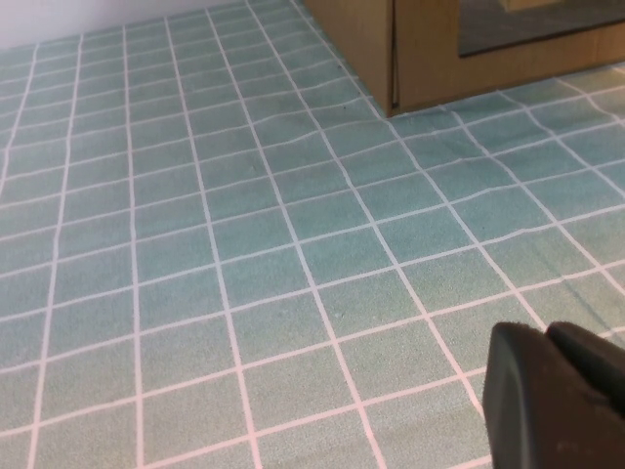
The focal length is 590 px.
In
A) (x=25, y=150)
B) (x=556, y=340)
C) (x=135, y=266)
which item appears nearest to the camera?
(x=556, y=340)

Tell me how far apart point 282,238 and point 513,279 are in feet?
0.42

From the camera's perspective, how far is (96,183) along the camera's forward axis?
41.4 cm

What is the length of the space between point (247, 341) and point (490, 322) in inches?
4.54

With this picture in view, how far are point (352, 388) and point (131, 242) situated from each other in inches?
6.77

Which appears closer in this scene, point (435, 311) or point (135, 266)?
point (435, 311)

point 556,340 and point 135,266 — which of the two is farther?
point 135,266

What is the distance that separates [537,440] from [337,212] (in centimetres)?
28.3

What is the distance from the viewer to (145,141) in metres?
0.45

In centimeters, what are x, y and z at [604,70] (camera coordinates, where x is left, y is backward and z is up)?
(-21.5, -44.5, 12.6)

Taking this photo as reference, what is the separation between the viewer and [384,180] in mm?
375

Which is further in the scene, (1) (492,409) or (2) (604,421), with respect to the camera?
(1) (492,409)

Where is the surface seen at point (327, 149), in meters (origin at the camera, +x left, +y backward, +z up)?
(-0.009, -0.411, 0.063)

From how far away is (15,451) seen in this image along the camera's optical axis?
0.26 metres

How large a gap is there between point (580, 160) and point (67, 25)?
54.8 cm

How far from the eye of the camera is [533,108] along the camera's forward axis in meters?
0.42

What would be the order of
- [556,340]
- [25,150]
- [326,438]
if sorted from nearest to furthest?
[556,340], [326,438], [25,150]

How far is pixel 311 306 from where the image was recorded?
0.985 feet

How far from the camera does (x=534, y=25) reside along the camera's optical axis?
42.9 cm

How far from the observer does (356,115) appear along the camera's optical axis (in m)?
0.44

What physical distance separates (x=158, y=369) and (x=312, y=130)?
219 mm

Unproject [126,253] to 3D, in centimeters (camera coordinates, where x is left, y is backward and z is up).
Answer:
(11.1, -35.1, -0.8)

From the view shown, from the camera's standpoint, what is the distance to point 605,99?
41.5 cm
